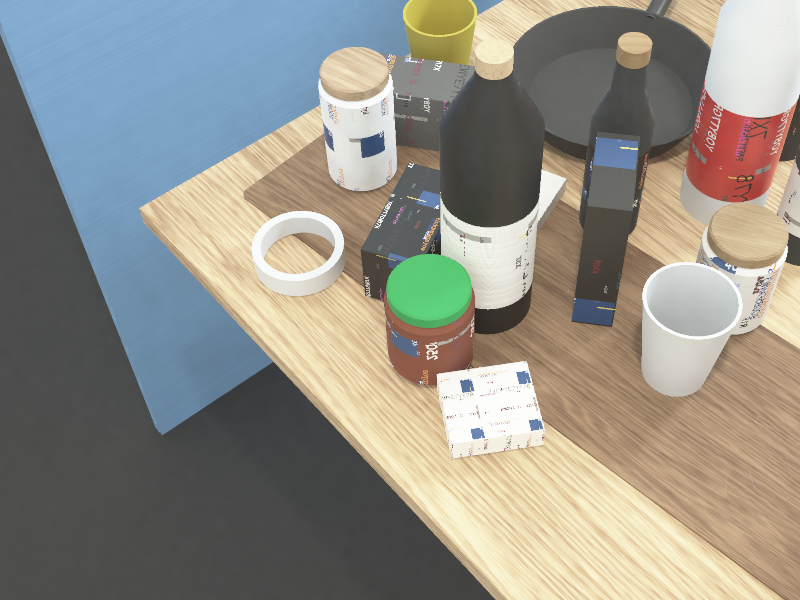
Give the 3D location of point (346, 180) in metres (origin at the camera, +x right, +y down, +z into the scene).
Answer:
(-0.057, -0.127, 1.207)

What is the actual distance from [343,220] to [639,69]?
0.353 m

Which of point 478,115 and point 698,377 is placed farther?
point 698,377

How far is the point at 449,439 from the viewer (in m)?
1.003

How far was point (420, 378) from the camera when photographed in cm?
105.1

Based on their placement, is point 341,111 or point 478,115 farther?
point 341,111

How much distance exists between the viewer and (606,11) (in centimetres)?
133.4

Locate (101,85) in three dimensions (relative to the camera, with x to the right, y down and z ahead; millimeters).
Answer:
(-362, -260, 1378)

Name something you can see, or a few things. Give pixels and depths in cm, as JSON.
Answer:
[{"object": "bottle", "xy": [492, 186], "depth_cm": 93.7}]

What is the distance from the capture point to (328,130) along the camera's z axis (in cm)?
116.6

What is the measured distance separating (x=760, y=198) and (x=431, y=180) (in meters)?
0.335

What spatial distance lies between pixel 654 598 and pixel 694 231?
410 mm

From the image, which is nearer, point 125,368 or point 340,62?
point 340,62

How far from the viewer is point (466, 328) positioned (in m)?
1.015

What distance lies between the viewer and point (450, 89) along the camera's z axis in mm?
1205

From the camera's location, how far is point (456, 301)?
3.259ft

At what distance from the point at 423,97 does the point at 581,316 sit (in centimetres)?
29.4

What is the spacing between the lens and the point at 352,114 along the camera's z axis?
1129 millimetres
